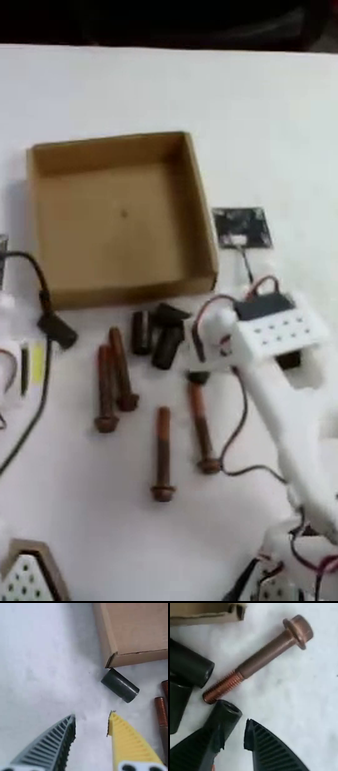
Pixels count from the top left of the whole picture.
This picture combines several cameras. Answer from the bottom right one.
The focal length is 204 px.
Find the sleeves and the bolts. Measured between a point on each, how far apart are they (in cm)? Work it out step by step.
Sleeves: at (183, 660), depth ~ 12.1 cm
Bolts: at (267, 658), depth ~ 12.3 cm
Gap in the image plane ~ 5.0 cm
Depth gap = 12.3 - 12.1 = 0.2 cm
Straight-line distance = sqrt(gap in the image plane**2 + depth gap**2) = sqrt(5.0**2 + 0.2**2) = 5.0 cm
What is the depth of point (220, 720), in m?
0.127
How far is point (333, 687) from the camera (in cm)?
12.9
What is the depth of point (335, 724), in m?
0.134
